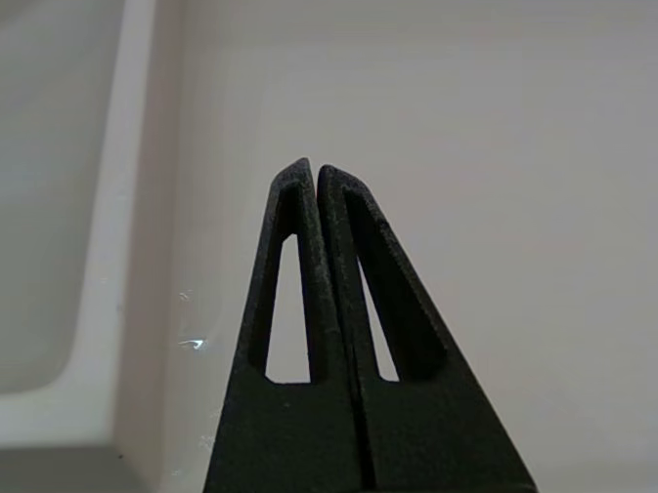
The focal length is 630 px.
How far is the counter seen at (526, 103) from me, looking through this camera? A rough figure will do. 34 centimeters.
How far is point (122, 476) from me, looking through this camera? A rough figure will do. 21 centimeters.
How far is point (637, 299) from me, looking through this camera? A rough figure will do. 28 centimeters.
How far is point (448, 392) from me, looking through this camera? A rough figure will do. 8 centimeters.
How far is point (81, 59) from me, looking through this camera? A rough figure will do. 34 centimeters.
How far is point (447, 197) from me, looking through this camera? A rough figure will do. 30 centimeters.
